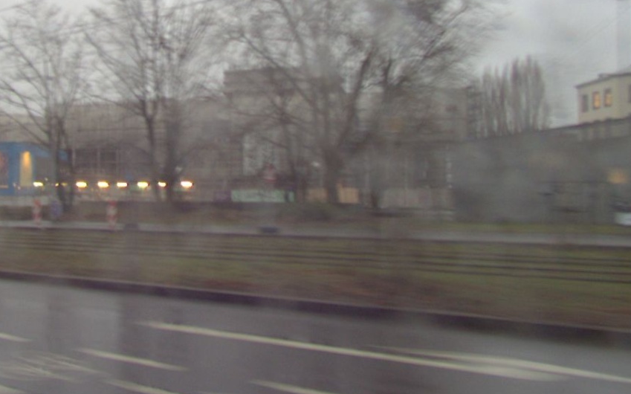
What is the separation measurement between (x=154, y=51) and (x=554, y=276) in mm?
39117

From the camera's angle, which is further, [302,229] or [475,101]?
[475,101]

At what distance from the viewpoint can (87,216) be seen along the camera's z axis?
46.4m

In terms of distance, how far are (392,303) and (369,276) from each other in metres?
3.15

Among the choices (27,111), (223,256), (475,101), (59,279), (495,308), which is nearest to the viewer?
(495,308)

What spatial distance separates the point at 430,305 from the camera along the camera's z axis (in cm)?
893

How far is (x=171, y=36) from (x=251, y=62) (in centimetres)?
890

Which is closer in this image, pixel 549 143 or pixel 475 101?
pixel 549 143

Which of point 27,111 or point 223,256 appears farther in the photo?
point 27,111

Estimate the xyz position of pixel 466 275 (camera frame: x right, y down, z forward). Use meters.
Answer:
(2.24, 1.18, 12.32)

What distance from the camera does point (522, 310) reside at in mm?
8632

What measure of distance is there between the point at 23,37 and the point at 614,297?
45.5 meters

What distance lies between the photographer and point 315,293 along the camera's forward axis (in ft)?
31.7

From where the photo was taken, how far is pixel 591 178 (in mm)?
39932

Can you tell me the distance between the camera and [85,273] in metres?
11.7

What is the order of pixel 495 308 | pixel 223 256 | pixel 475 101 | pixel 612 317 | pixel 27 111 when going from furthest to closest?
pixel 475 101, pixel 27 111, pixel 223 256, pixel 495 308, pixel 612 317

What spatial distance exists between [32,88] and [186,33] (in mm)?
11209

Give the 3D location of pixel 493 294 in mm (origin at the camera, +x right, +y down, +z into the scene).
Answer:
(2162, 1185, 10149)

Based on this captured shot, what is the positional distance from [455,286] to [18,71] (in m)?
40.5

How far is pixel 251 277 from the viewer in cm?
1191

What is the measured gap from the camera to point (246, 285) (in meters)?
10.3

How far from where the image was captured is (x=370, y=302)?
29.6 feet

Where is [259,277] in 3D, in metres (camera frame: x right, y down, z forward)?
(-0.90, 1.24, 11.79)
